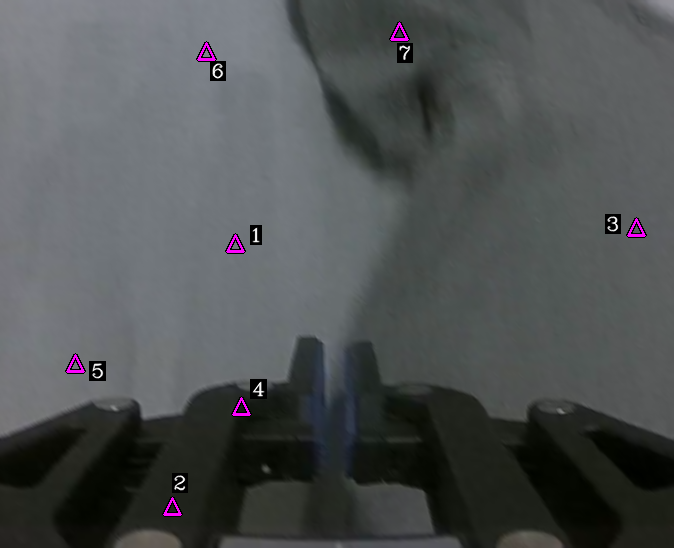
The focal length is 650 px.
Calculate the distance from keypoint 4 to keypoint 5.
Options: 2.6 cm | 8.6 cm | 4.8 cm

8.6 cm

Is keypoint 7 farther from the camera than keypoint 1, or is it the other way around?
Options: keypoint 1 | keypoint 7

keypoint 7

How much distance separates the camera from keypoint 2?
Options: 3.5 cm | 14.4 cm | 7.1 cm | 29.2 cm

7.1 cm

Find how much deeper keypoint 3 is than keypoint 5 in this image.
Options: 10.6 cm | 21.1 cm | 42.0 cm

10.6 cm

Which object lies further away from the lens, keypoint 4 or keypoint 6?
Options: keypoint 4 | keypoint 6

keypoint 6

